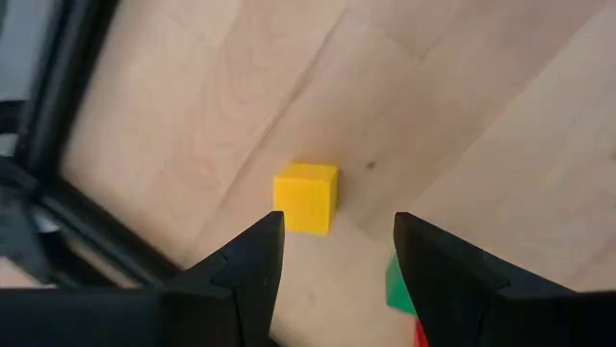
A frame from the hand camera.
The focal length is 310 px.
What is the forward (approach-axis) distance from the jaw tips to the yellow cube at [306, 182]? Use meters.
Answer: 0.044 m
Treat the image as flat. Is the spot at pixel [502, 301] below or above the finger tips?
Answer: Below
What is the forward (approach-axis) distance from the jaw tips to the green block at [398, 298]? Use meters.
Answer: 0.033 m
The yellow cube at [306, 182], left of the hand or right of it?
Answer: Left
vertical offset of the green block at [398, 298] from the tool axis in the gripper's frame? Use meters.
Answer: Down: 0.058 m
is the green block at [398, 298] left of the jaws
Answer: No
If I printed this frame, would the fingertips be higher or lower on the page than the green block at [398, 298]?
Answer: Higher
